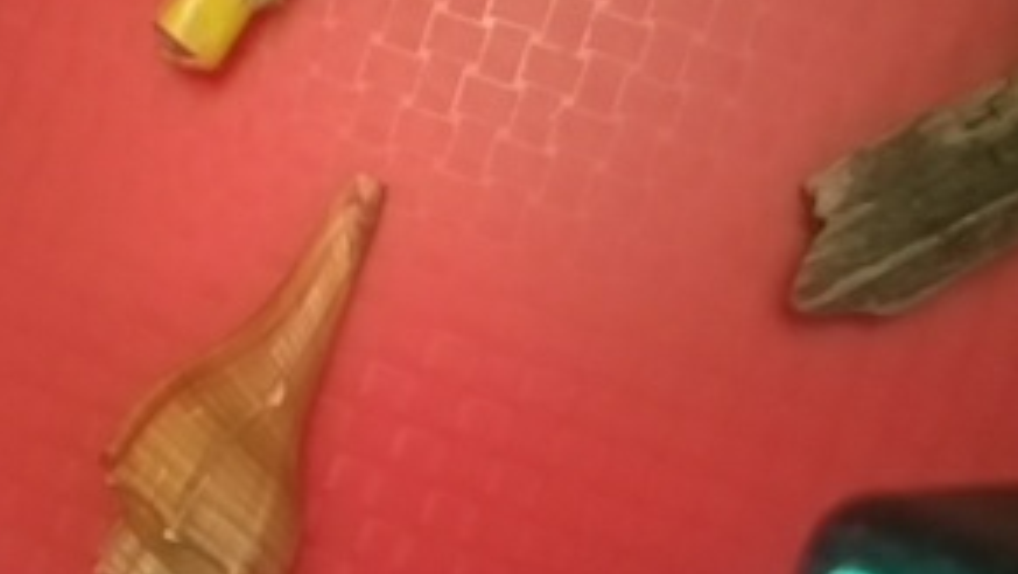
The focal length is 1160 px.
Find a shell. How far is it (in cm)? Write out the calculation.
Location: (204, 470)
Endpoints: (141, 404), (300, 444)
Apparent size = √((300 - 141)² + (444 - 404)²) = 164 px
Physical size ≈ 2.5 cm
Distance = focal length · physical size / apparent size = 1160 · 2.5 / 164 = 17.7 cm
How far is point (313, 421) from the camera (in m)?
0.189
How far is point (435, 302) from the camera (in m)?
0.188
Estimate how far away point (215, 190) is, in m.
0.192
